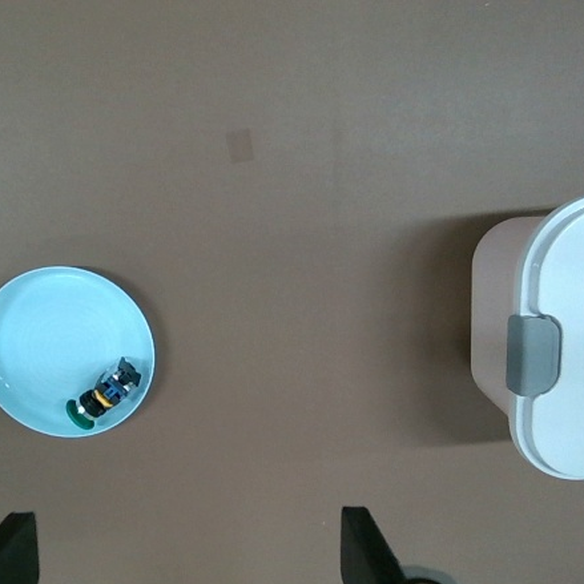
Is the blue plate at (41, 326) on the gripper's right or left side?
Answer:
left
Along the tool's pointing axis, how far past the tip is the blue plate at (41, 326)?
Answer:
approx. 380 mm
